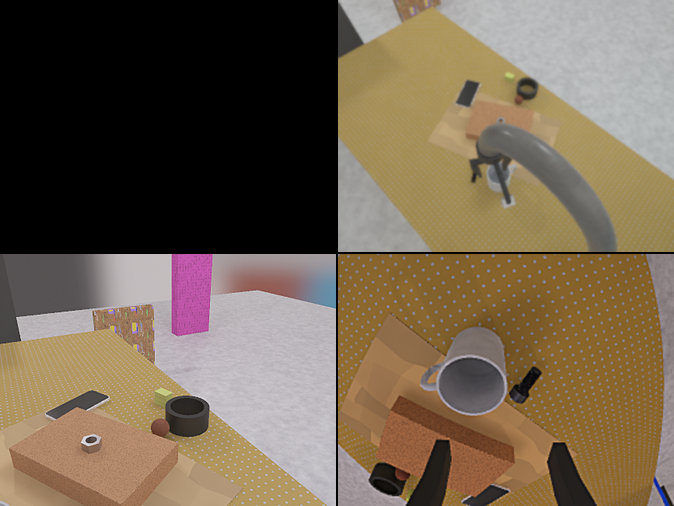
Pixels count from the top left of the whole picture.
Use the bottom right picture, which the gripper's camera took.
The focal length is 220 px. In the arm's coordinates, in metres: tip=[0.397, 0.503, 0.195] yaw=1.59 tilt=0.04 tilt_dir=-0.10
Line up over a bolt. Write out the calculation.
Bolt: at (521, 390)
Spot straight below the gripper: (498, 366)
Offset right in the picture ≈ 0.044 m
Offset up in the picture ≈ -0.084 m
Picture right, in the arm's axes = (cos(yaw), sin(yaw)) = (cos(1.59), sin(1.59)) = (-0.019, 1.000)
Picture up, in the arm's axes = (-sin(yaw), cos(yaw)) = (-1.000, -0.019)
Move = offset right * picture right + offset up * picture up = 0.044 * (-0.019, 1.000) + (-0.084) * (-1.000, -0.019) = (0.083, 0.046) m
Target = tip + move = (0.397, 0.503) + (0.083, 0.046) = (0.480, 0.549) m
Distance to move = sqrt(0.083^2 + 0.046^2) = 0.095 m
Lined up to begin with (within 0.02 m)? 0.095 >= 0.02, so no
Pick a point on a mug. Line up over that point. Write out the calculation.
Mug: at (471, 375)
Spot straight below the gripper: (498, 366)
Offset right in the picture ≈ -0.038 m
Offset up in the picture ≈ -0.067 m
Picture right, in the arm's axes = (cos(yaw), sin(yaw)) = (cos(1.59), sin(1.59)) = (-0.019, 1.000)
Picture up, in the arm's axes = (-sin(yaw), cos(yaw)) = (-1.000, -0.019)
Move = offset right * picture right + offset up * picture up = -0.038 * (-0.019, 1.000) + (-0.067) * (-1.000, -0.019) = (0.068, -0.037) m
Target = tip + move = (0.397, 0.503) + (0.068, -0.037) = (0.465, 0.466) m
Distance to move = sqrt(0.068^2 + (-0.037)^2) = 0.077 m
Lined up to begin with (within 0.02 m)? 0.077 >= 0.02, so no
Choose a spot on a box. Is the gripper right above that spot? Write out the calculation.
Box: at (418, 440)
Spot straight below the gripper: (498, 366)
Offset right in the picture ≈ -0.138 m
Offset up in the picture ≈ -0.192 m
Picture right, in the arm's axes = (cos(yaw), sin(yaw)) = (cos(1.59), sin(1.59)) = (-0.019, 1.000)
Picture up, in the arm's axes = (-sin(yaw), cos(yaw)) = (-1.000, -0.019)
Move = offset right * picture right + offset up * picture up = -0.138 * (-0.019, 1.000) + (-0.192) * (-1.000, -0.019) = (0.195, -0.134) m
Target = tip + move = (0.397, 0.503) + (0.195, -0.134) = (0.592, 0.369) m
Distance to move = sqrt(0.195^2 + (-0.134)^2) = 0.237 m
Lined up (within 0.02 m)? 0.237 >= 0.02, so no
